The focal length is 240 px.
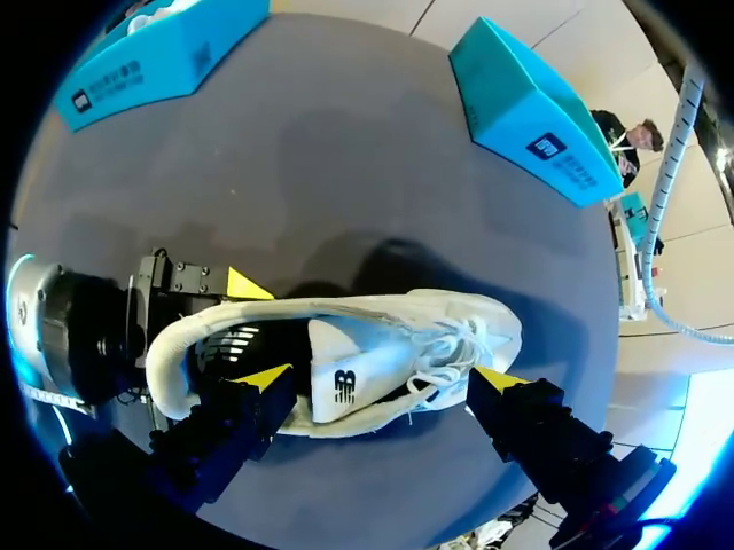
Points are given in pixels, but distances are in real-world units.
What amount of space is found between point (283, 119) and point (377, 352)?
0.846 ft

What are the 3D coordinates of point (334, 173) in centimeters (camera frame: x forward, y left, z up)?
(22.1, 4.8, 10.9)

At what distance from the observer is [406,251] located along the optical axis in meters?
0.238

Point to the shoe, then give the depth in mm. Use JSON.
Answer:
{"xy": [379, 345], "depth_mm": 121}

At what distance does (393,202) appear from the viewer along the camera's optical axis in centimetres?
24.0

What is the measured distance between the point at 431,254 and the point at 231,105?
300 millimetres

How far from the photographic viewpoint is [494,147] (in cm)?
30.1

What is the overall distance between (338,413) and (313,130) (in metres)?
0.263

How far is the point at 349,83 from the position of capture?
9.57 inches

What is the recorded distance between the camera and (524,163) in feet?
1.056

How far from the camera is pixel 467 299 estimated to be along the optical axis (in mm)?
188

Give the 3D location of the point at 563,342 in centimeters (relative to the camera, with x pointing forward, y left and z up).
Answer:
(32.6, -31.7, -10.5)

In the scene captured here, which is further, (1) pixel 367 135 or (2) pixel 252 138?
(1) pixel 367 135

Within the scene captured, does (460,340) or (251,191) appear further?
(251,191)

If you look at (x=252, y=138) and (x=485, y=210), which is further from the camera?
(x=485, y=210)

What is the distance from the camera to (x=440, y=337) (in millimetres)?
135

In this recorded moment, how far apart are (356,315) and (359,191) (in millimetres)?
157

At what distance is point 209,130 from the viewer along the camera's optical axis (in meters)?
0.176
